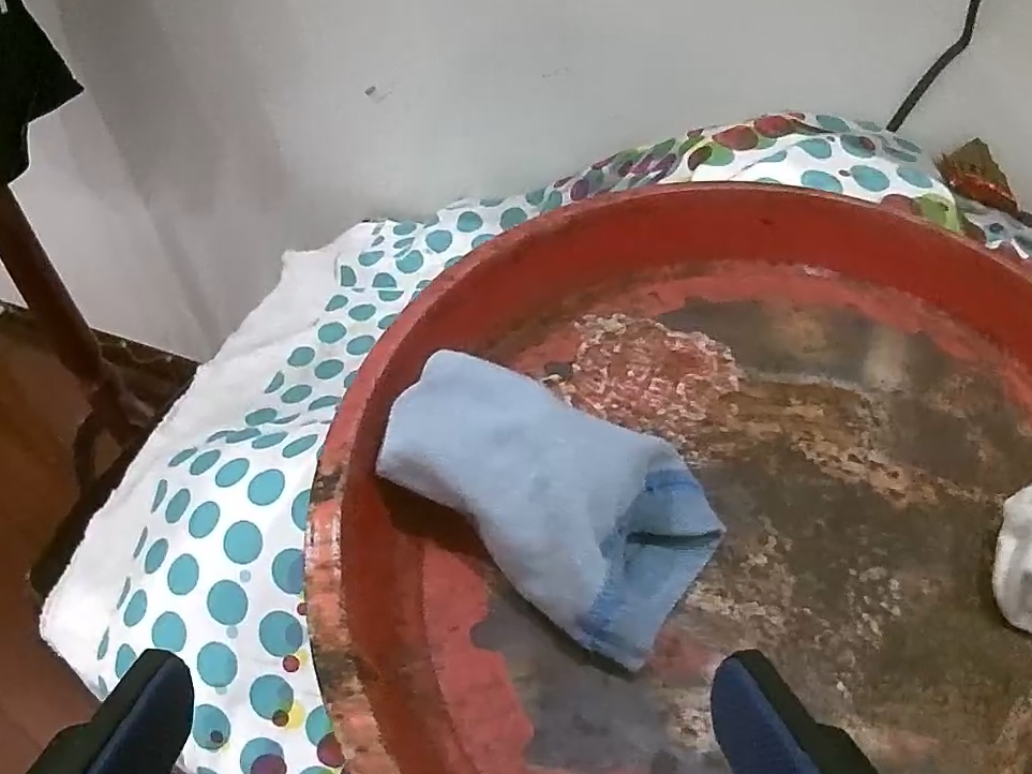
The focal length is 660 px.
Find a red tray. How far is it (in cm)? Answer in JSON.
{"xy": [856, 378], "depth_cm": 22.7}
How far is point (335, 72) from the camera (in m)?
0.545
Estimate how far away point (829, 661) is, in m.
0.161
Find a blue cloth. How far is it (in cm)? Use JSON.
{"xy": [594, 519], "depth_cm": 16.1}
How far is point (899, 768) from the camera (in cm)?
13.6
